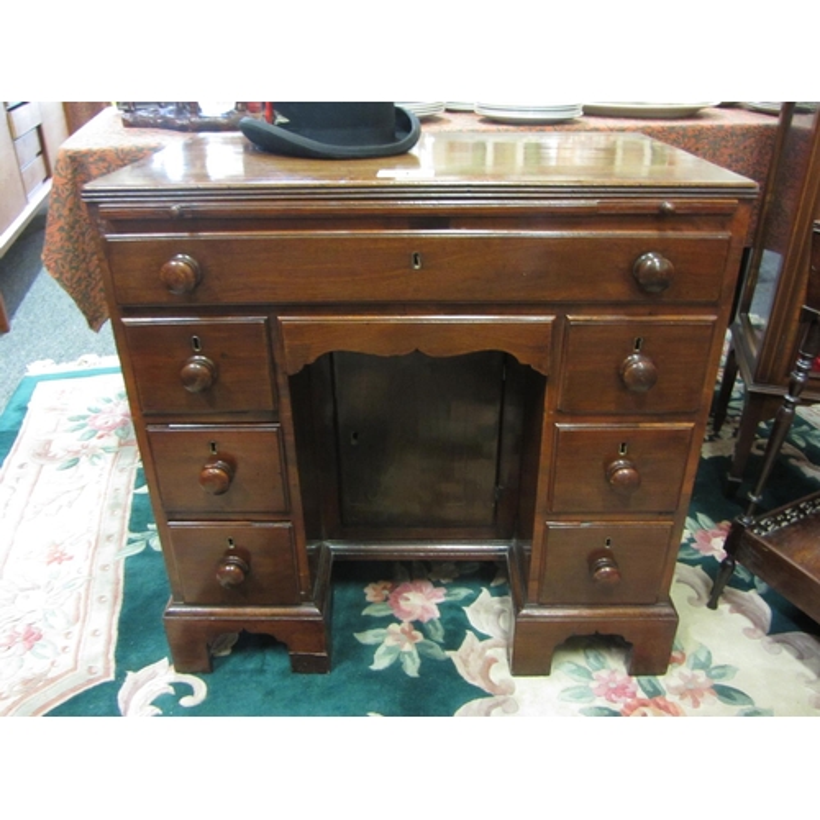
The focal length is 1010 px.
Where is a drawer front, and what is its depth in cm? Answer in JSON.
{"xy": [412, 268], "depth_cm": 129.0}
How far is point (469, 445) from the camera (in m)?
1.674
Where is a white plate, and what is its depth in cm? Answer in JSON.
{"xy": [645, 110], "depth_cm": 173.4}
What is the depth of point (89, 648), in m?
1.620
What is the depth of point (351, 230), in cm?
127.6
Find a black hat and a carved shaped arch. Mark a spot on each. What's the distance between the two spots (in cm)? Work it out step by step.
Black hat: pixel (335, 130), depth ≈ 141.7 cm
Carved shaped arch: pixel (417, 337), depth ≈ 132.8 cm
Gap across the image ≈ 31.9 cm
Depth gap = 141.7 - 132.8 = 8.9 cm
Straight-line distance = sqrt(gap across the image^2 + depth gap^2) = sqrt(31.9^2 + 8.9^2) = 33.1 cm
